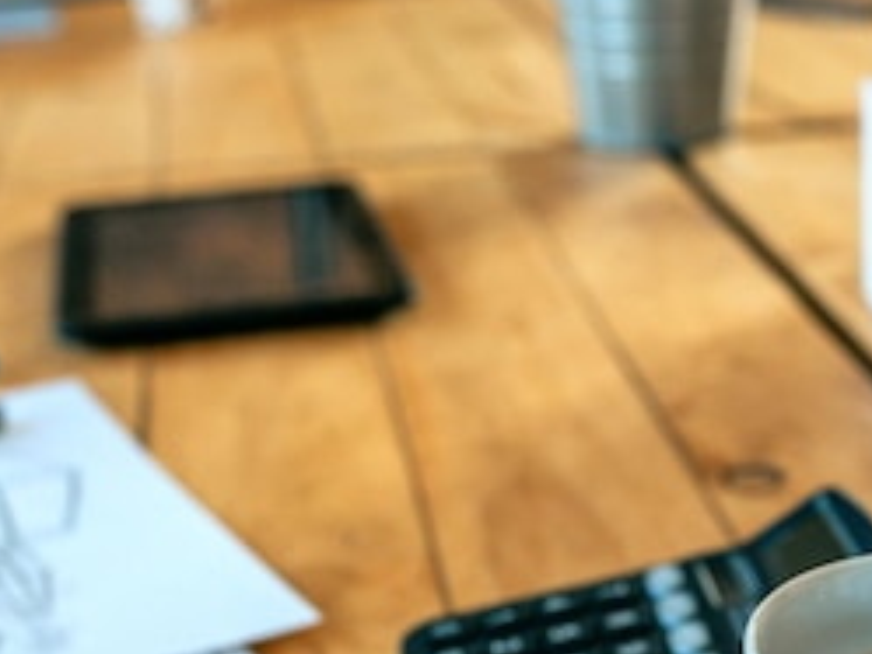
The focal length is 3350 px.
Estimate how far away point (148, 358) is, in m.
1.275
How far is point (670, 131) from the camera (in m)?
1.551
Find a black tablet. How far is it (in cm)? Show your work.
Pixel: (225, 264)
Edges: (61, 278), (393, 253)
Apparent size = sqrt((393 - 61)^2 + (278 - 253)^2) = 333 px
Actual size: about 13.5 cm
Depth = focal length * actual size / apparent size = 3350 * 13.5 / 333 = 135.8 cm
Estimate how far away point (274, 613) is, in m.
1.047
